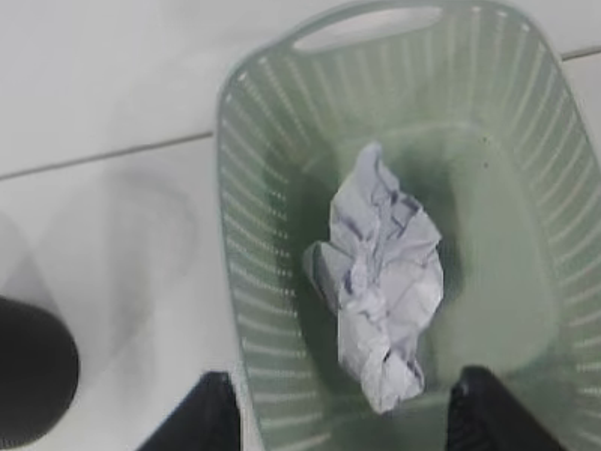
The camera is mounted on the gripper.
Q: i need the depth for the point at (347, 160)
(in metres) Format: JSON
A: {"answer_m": 0.403}
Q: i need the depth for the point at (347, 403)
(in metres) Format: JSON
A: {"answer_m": 0.365}
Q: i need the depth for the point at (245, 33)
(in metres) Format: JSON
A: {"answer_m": 0.440}
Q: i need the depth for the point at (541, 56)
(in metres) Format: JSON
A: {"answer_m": 0.312}
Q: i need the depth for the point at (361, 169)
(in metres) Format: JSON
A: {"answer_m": 0.353}
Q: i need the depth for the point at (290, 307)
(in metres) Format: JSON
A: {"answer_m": 0.373}
